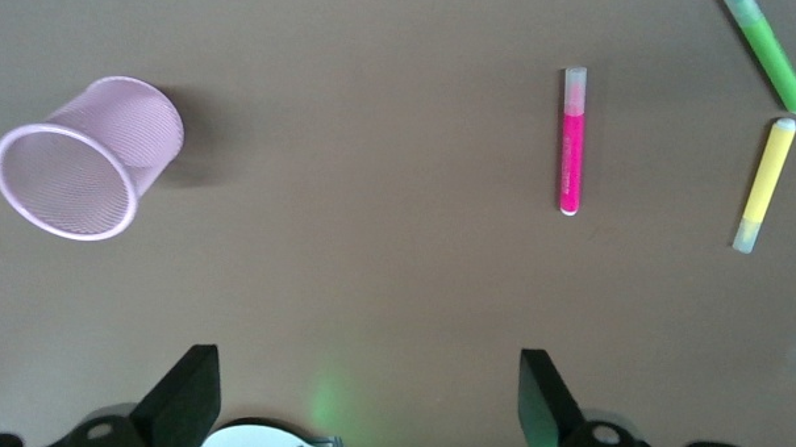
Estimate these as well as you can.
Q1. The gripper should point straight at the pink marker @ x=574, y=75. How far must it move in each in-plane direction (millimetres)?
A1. right: 141 and up: 127

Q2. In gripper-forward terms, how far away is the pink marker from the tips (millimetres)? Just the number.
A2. 233

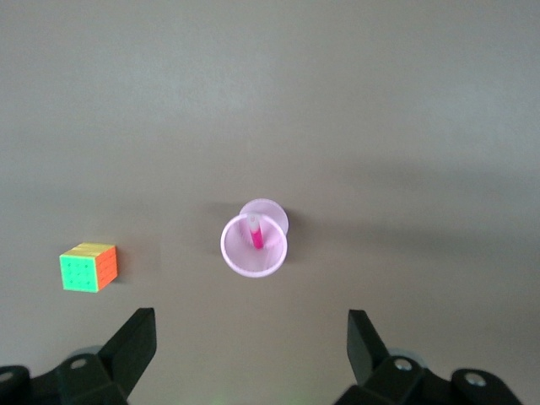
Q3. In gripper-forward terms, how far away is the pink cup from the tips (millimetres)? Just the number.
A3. 315

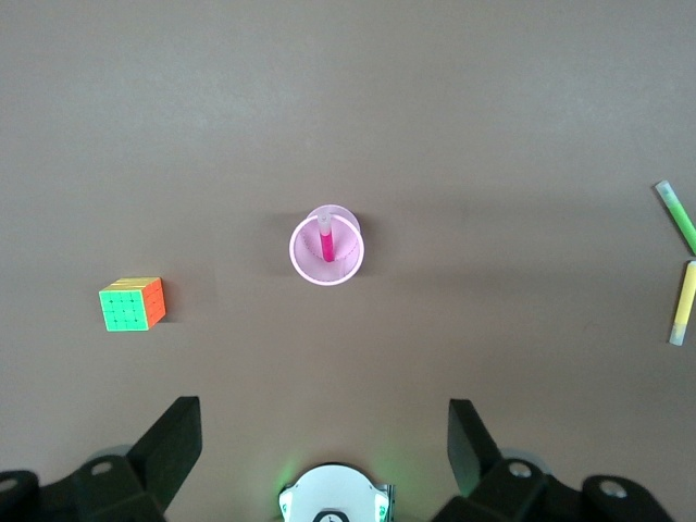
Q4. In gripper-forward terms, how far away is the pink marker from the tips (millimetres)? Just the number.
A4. 337

